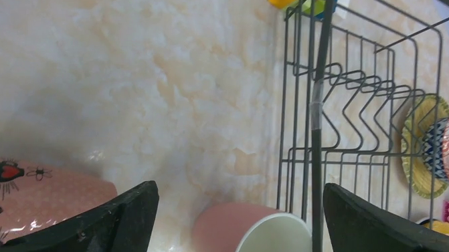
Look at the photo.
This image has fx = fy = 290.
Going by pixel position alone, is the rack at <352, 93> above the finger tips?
Yes.
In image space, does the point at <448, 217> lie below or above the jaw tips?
Below.
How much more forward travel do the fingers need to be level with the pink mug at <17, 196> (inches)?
0.5 inches.
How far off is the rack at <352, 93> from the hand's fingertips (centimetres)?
32.8 centimetres.
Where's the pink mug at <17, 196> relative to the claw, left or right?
Left.
